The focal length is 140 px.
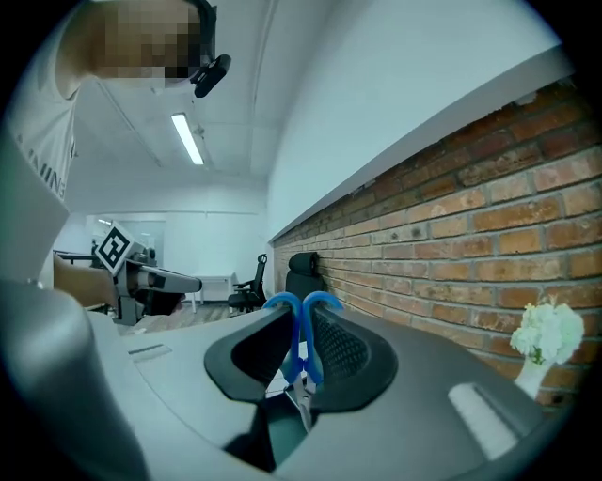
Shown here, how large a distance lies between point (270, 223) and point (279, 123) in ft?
5.458

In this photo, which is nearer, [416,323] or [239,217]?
[416,323]

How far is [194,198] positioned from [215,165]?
0.911 meters

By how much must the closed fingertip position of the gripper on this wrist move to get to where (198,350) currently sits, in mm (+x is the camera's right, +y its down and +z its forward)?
(-35, -7, -66)

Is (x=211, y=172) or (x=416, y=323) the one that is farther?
(x=211, y=172)

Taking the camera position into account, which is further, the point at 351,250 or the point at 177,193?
the point at 177,193

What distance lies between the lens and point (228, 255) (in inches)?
113.49

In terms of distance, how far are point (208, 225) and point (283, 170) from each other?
2.292 m

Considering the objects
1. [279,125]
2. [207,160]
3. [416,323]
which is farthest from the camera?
[207,160]

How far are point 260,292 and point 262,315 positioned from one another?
2.225 metres

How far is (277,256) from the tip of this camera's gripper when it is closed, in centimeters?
264.5

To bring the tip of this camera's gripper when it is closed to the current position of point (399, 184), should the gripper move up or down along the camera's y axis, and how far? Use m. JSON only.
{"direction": "up", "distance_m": 0.238}

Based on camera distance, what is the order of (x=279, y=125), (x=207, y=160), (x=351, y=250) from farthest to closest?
1. (x=207, y=160)
2. (x=279, y=125)
3. (x=351, y=250)

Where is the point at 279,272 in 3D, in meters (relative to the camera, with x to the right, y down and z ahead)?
(-0.383, 0.606, 2.373)

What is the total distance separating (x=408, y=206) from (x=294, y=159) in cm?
106.5

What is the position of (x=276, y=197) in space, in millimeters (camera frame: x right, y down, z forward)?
(-384, -588, 2026)

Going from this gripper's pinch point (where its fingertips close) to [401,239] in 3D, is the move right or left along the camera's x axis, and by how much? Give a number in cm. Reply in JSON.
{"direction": "right", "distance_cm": 34.2}

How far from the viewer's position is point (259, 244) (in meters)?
3.137

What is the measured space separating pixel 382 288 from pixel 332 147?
2.136 feet

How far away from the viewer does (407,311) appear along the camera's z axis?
0.375 meters

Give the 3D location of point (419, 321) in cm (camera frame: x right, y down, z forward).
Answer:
(36.4, 26.3, 33.0)

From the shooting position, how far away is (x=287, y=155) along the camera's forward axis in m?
1.434

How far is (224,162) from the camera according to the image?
272.2cm

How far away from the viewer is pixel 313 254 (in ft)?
3.137

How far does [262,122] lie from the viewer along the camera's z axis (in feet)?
5.798

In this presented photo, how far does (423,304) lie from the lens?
327 mm

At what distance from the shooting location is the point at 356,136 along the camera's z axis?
1.414 ft
